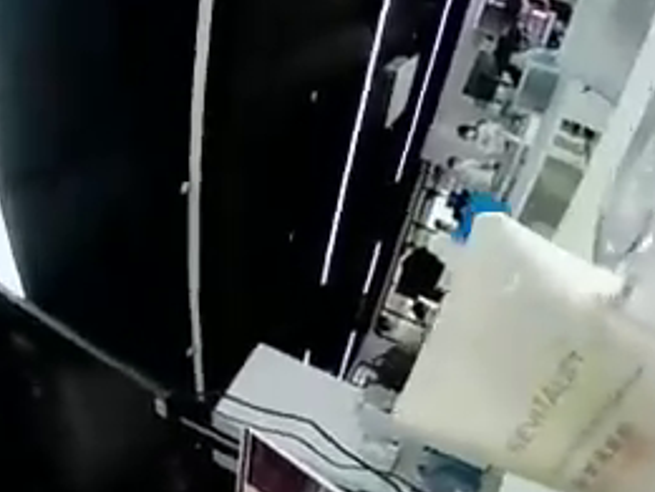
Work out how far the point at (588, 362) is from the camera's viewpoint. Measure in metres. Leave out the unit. 0.086
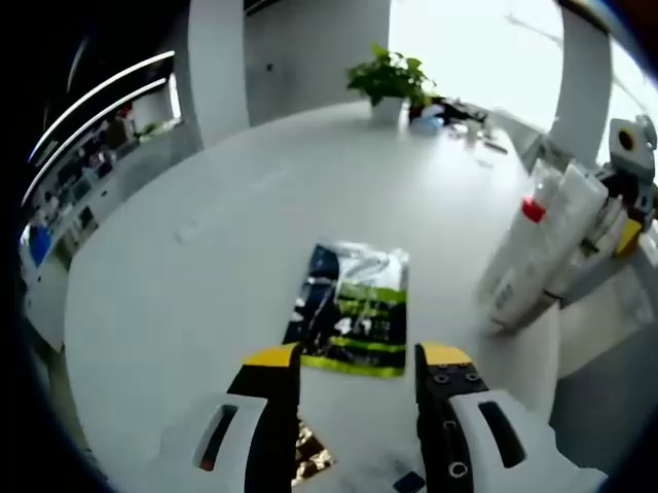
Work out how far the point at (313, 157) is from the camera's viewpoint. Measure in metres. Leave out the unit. 0.505
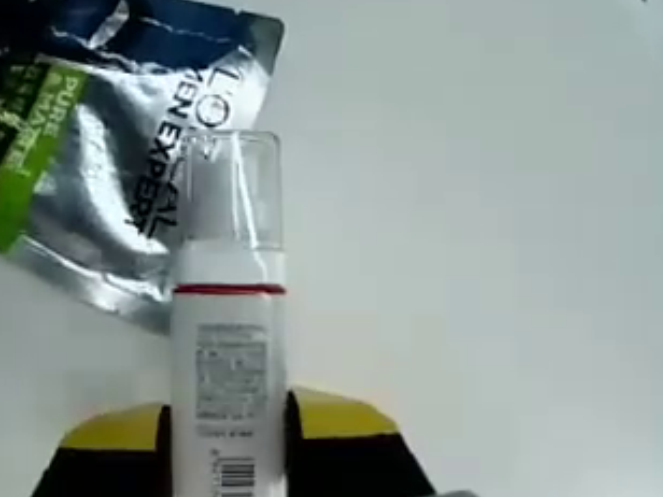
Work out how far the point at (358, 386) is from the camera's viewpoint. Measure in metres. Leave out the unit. 0.144
